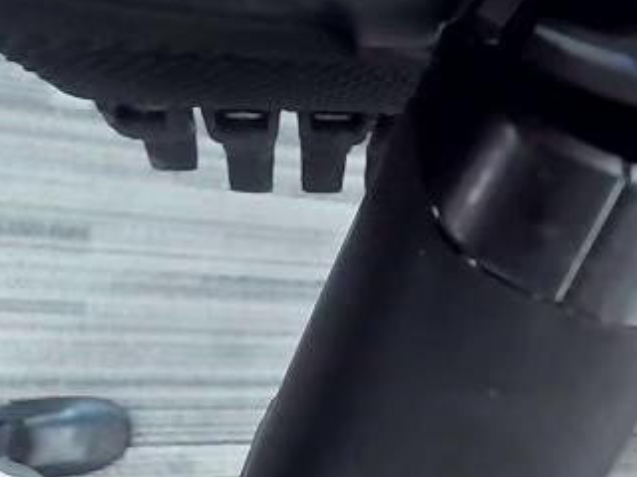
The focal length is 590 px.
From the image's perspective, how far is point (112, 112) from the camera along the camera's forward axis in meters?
0.112

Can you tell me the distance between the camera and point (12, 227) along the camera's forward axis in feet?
1.784

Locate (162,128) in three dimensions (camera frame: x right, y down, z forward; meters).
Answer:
(-0.032, -0.022, 0.123)

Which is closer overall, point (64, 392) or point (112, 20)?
point (112, 20)

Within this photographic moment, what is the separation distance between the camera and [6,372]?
524 millimetres

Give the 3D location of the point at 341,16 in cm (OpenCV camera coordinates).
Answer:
(0.2, -2.0, 5.5)

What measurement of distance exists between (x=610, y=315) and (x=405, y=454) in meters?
0.022

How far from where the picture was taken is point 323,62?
0.226 feet

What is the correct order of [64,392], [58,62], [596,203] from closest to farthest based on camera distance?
[596,203]
[58,62]
[64,392]

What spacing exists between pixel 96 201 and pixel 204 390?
0.676 ft

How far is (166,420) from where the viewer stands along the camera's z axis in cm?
55.6

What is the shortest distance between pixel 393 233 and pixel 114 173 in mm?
563

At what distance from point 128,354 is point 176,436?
0.090 meters

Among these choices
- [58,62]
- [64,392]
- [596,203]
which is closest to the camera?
[596,203]

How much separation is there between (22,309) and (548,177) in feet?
1.869

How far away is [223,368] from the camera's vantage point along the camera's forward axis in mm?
576

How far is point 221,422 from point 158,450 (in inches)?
2.47

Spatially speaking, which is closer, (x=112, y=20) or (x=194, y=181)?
(x=112, y=20)

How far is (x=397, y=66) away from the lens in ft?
0.225

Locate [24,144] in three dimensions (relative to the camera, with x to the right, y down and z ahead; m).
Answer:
(-0.270, -0.085, 0.559)

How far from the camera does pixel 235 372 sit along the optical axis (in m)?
0.578

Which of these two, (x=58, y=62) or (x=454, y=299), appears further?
(x=58, y=62)

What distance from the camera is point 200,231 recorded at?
0.589 meters
